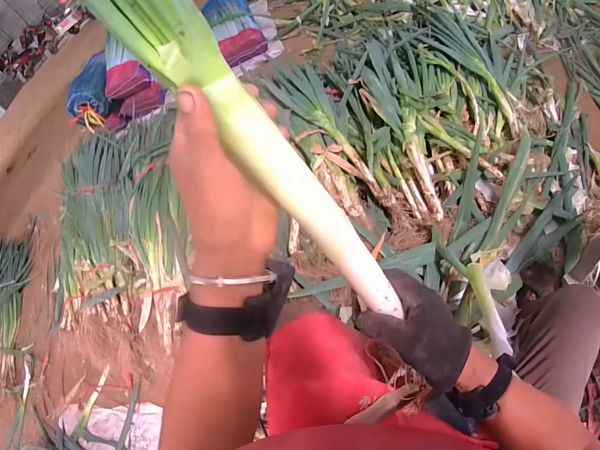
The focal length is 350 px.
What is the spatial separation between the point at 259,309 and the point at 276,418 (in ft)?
0.841

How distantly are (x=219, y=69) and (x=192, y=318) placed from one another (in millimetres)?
169

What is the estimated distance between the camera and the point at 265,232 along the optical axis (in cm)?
24.8

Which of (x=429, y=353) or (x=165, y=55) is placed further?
(x=429, y=353)

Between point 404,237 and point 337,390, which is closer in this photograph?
point 337,390

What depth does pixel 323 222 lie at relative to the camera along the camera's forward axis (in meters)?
0.257

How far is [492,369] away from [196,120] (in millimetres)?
327

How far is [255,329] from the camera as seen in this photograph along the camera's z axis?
25.2 cm

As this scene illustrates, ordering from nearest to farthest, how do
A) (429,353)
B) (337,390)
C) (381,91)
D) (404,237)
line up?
(429,353) < (337,390) < (404,237) < (381,91)

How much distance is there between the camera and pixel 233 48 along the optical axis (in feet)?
5.564

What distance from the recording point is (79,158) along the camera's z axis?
1.299m

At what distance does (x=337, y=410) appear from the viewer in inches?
16.01

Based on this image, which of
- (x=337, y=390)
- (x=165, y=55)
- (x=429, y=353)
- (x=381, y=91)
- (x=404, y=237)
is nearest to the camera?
(x=165, y=55)

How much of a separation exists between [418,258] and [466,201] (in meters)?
0.256

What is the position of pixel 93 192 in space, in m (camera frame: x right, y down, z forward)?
(-0.820, -0.139, 1.210)

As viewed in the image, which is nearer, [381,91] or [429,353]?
[429,353]

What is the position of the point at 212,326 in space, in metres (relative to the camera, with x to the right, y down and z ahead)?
(-0.062, 0.073, 0.236)

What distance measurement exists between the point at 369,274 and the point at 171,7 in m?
0.245

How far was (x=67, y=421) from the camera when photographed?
1021 millimetres

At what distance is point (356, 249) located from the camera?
0.277 m

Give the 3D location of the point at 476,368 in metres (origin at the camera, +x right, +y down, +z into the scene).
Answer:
(0.172, 0.133, 0.279)

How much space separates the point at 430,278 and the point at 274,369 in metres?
0.465

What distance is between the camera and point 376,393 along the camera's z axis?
42.0 centimetres
